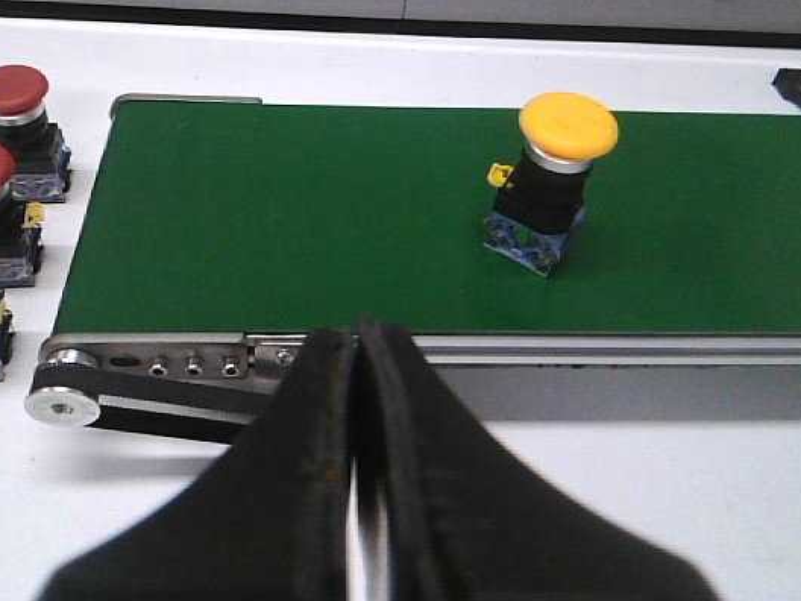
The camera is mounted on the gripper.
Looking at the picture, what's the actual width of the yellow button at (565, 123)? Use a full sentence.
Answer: For the yellow button at (565, 123), the width is 0.036 m.
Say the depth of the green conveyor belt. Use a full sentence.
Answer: The green conveyor belt appears at a camera distance of 0.345 m.
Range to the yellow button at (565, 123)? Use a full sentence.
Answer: The yellow button at (565, 123) appears at a camera distance of 0.288 m.
